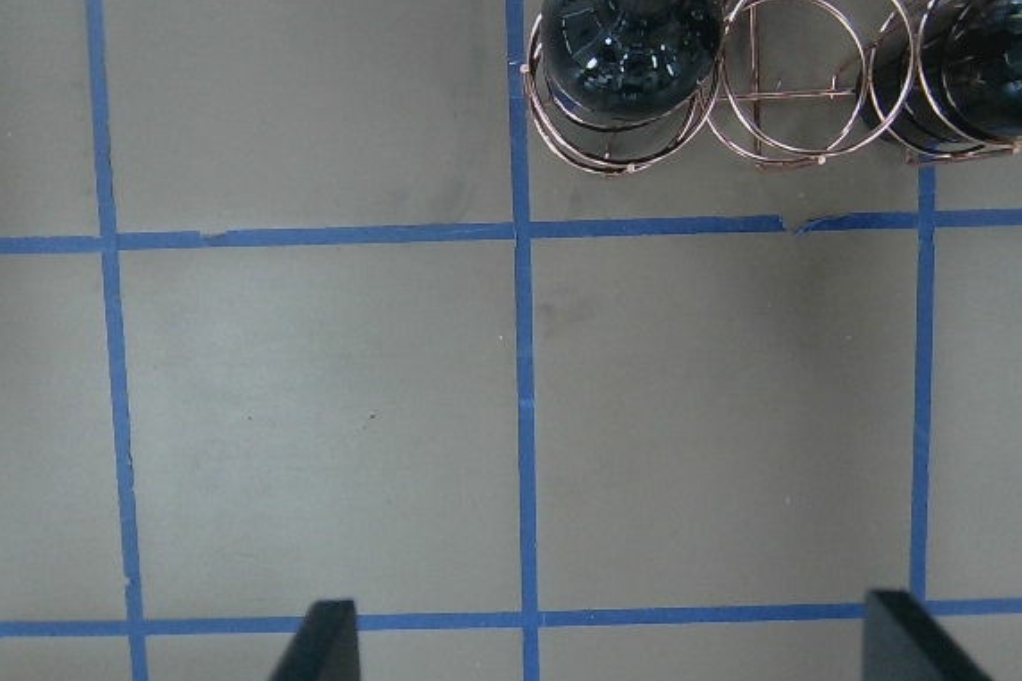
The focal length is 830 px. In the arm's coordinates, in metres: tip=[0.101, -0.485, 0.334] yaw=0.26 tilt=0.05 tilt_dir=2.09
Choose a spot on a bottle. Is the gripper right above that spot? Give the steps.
Bottle: pixel (633, 16)
Going straight down, the gripper lands at: (573, 379)
Offset right in the picture ≈ 0.019 m
Offset up in the picture ≈ 0.153 m
Picture right, in the arm's axes = (cos(yaw), sin(yaw)) = (cos(0.26), sin(0.26)) = (0.966, 0.257)
Picture up, in the arm's axes = (-sin(yaw), cos(yaw)) = (-0.257, 0.966)
Move = offset right × picture right + offset up × picture up = 0.019 × (0.966, 0.257) + 0.153 × (-0.257, 0.966) = (-0.021, 0.153) m
New position = tip + move = (0.101, -0.485) + (-0.021, 0.153) = (0.080, -0.332) m
Length of the move = √((-0.021)² + 0.153²) = 0.154 m
Lined up (within 0.02 m)? 0.154 ≥ 0.02, so no
